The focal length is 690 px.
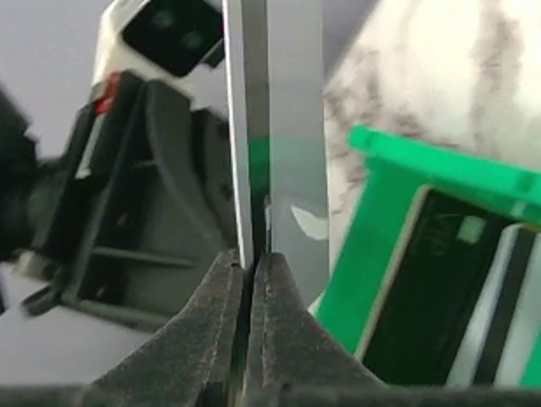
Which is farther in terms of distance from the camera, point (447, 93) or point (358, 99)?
point (358, 99)

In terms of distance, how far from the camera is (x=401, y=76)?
41.6 cm

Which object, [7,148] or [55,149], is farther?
[55,149]

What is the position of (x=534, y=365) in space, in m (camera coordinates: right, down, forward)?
(0.074, 0.045, 0.192)

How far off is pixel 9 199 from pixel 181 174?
10.3 centimetres

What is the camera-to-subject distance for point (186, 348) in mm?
93

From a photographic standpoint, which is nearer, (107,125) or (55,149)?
(107,125)

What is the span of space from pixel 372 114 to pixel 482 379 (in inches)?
7.78

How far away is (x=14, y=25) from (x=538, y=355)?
403 mm

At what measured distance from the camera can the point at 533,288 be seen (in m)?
0.275

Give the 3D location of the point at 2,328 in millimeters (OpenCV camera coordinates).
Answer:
(-241, 112, 624)

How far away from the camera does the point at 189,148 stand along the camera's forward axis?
28.6 centimetres

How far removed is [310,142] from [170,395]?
0.236ft

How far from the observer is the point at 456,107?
1.203ft

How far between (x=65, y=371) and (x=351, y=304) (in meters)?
0.419

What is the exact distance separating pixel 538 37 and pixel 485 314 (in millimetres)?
140

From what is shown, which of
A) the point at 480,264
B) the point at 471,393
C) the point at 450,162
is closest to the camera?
the point at 471,393

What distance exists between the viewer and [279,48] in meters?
0.125

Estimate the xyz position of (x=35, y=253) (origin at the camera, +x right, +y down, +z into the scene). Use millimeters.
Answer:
(-91, 19, 270)

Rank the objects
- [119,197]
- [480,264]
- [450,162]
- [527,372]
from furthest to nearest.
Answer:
[480,264] → [119,197] → [450,162] → [527,372]

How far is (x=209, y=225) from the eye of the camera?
0.840 feet

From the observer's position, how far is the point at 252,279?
12.6 cm

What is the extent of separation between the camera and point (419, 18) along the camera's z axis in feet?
1.369
